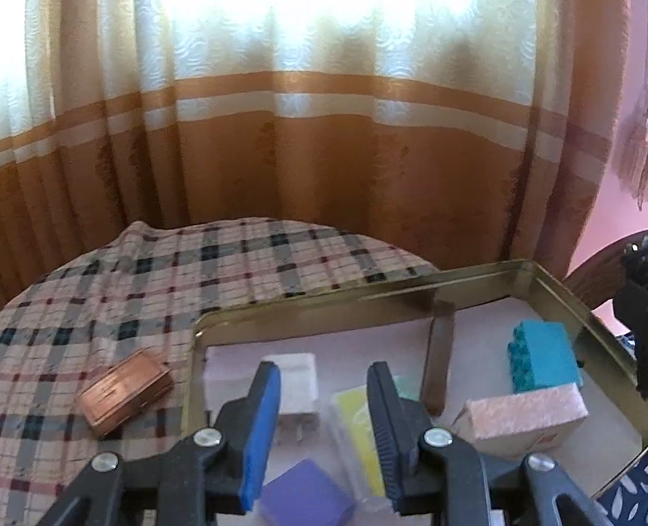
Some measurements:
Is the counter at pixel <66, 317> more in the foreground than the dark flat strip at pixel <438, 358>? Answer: no
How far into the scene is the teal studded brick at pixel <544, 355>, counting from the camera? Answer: Its depth is about 19.4 centimeters.
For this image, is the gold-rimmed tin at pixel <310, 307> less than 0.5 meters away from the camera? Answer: yes
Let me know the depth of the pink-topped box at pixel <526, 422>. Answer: Depth: 14.6 centimeters.
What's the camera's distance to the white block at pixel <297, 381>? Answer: Maybe 20.8 centimeters.
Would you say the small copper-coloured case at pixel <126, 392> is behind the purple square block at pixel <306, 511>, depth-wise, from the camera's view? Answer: yes
